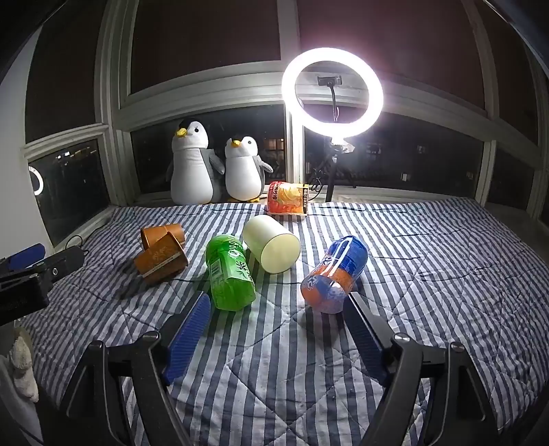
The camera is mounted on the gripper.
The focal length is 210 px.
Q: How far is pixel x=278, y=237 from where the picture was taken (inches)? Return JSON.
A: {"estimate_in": 13.0}
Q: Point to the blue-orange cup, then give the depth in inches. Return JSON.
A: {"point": [335, 274], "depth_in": 10.1}
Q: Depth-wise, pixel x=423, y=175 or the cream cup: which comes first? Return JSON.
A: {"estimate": "cream cup"}
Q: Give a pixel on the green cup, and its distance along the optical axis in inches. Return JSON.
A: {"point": [229, 274], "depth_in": 10.5}
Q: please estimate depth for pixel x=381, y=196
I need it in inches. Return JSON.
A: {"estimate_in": 27.4}
